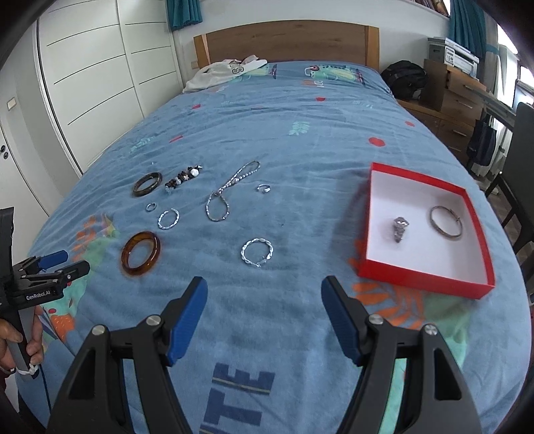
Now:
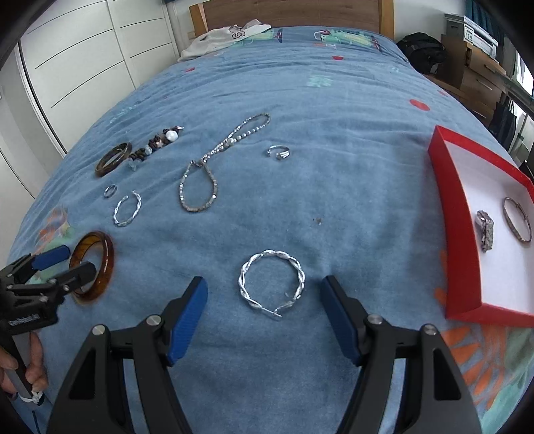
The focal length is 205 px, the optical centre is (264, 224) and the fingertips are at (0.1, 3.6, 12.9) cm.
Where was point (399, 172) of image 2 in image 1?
[335, 197]
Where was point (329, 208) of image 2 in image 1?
[288, 218]
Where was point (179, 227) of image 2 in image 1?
[208, 228]
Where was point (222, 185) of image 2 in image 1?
[231, 207]
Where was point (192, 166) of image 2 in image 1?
[212, 195]
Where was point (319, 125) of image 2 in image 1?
[290, 170]
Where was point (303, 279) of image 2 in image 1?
[272, 250]
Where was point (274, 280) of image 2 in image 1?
[258, 251]
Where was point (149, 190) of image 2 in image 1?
[185, 208]
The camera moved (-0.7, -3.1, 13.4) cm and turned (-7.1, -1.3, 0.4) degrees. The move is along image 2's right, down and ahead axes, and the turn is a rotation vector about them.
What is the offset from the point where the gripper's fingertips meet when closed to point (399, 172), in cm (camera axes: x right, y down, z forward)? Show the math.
Same point in image 1: (335, 197)
Lens distortion: too large to triangulate
Depth by eye ~ 15.0 cm
Right of the camera ~ 12.2 cm
Down from the camera ~ -4.7 cm
Offset = (right, down, depth) - fingertips = (12.2, -4.7, 15.0) - (0.1, 3.6, 12.9) = (12.1, -8.3, 2.1) cm
If I closed now, would that point be between the fingertips? no
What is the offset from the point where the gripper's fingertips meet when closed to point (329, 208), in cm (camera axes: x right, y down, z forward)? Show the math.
Same point in image 1: (288, 218)
Lens distortion: too large to triangulate
Depth by eye ~ 13.7 cm
Right of the camera ~ 4.6 cm
Down from the camera ~ -1.2 cm
Offset = (right, down, depth) - fingertips = (4.6, -1.2, 13.7) - (0.1, 3.6, 12.9) = (4.5, -4.8, 0.8) cm
If I closed now, would that point be between the fingertips? no
